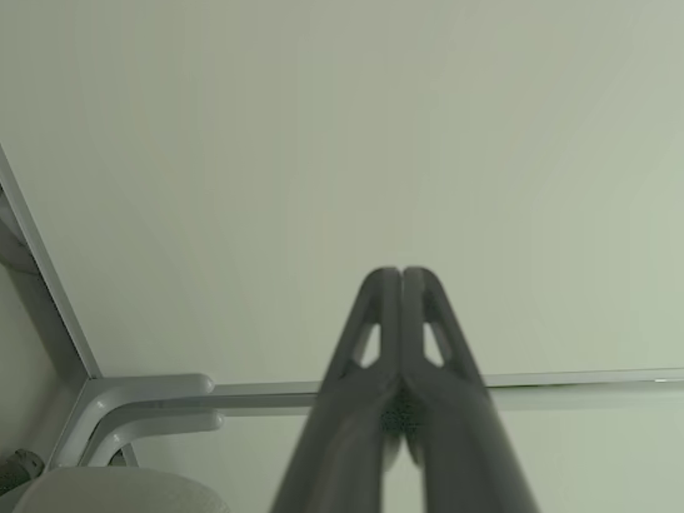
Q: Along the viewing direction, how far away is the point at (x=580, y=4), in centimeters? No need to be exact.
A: In camera coordinates, the point at (x=580, y=4) has a depth of 59 centimeters.
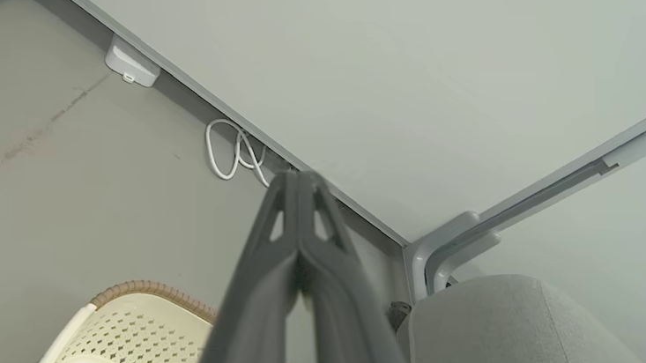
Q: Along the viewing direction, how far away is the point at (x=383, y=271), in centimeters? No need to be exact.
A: In camera coordinates, the point at (x=383, y=271) has a depth of 100 centimeters.
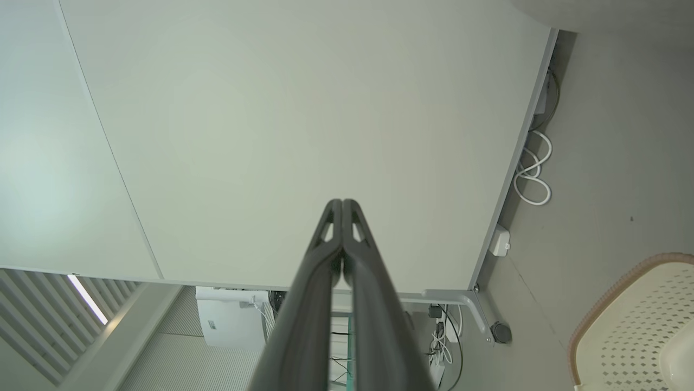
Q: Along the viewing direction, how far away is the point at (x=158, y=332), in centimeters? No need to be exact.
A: In camera coordinates, the point at (x=158, y=332) has a depth of 260 centimeters.
